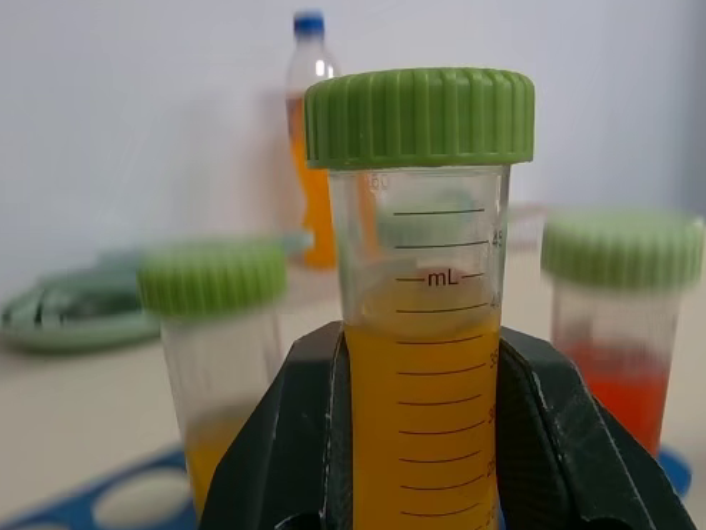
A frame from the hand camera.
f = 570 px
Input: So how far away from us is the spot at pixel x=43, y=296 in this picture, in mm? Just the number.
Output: 488
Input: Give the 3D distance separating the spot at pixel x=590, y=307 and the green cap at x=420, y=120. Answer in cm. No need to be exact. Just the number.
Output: 9
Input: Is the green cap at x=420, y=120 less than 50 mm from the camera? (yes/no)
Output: no
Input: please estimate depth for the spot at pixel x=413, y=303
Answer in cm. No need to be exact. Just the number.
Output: 8
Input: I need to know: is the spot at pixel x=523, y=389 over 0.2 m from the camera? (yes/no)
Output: no
